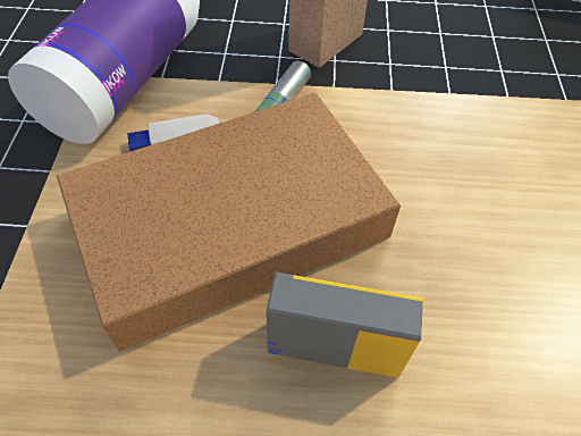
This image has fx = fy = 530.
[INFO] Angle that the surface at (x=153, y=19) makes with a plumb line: 34°
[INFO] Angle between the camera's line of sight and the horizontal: 55°
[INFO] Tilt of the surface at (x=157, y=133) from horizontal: 0°
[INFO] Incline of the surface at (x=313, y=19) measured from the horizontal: 90°
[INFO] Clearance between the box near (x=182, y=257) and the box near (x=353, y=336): 1.5 cm
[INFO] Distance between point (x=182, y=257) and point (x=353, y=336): 8.0 cm
